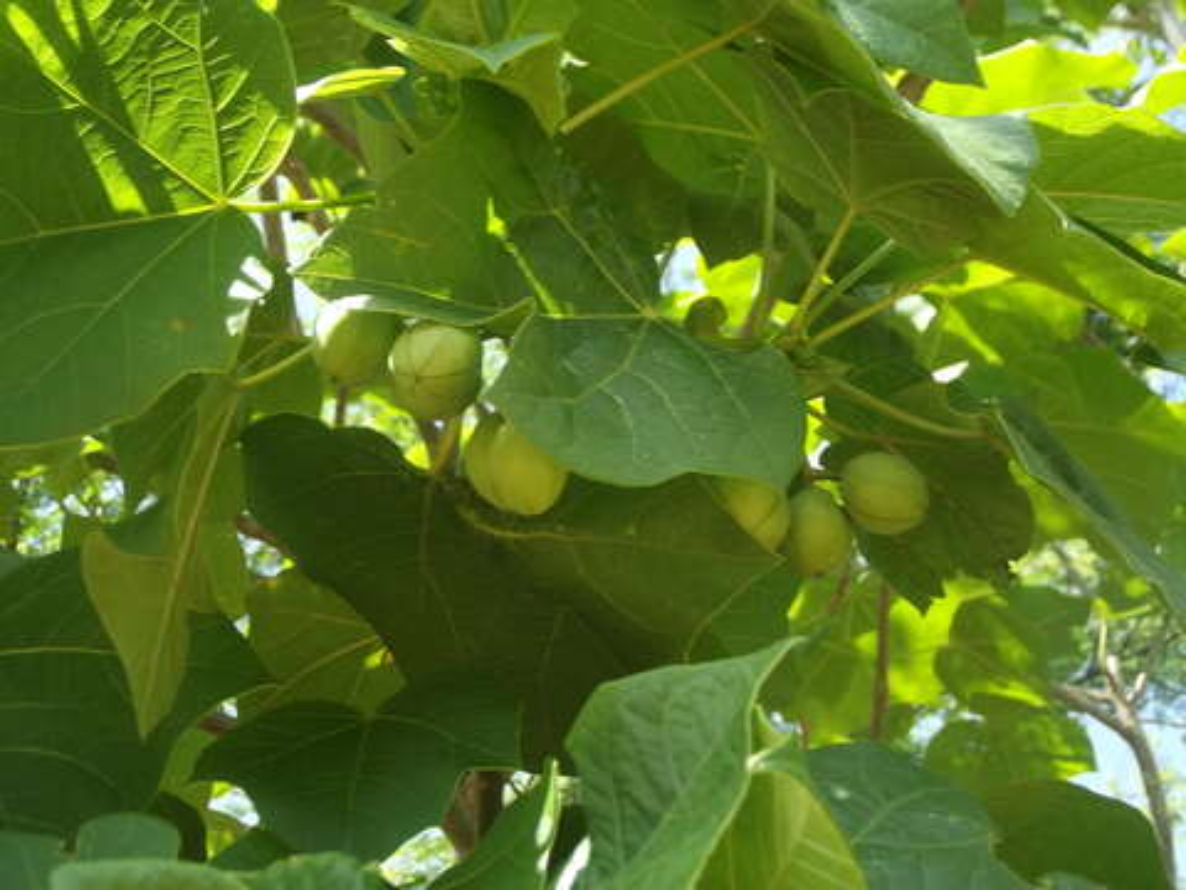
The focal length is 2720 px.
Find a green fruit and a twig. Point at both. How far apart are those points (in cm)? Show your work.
Green fruit: at (512, 470), depth ≈ 73.7 cm
Twig: at (1132, 737), depth ≈ 124.7 cm
Offset across the image ≈ 29.8 cm
Depth offset = 124.7 − 73.7 = 51.0 cm
Straight-line distance = √(offset across the image² + depth offset²) = √(29.8² + 51.0²) = 59.1 cm
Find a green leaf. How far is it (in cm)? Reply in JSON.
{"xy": [423, 569], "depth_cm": 82.3}
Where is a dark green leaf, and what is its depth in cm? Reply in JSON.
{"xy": [366, 765], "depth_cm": 77.1}
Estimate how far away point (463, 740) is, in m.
0.772
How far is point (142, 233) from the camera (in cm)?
76.5
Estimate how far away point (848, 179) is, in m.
0.785
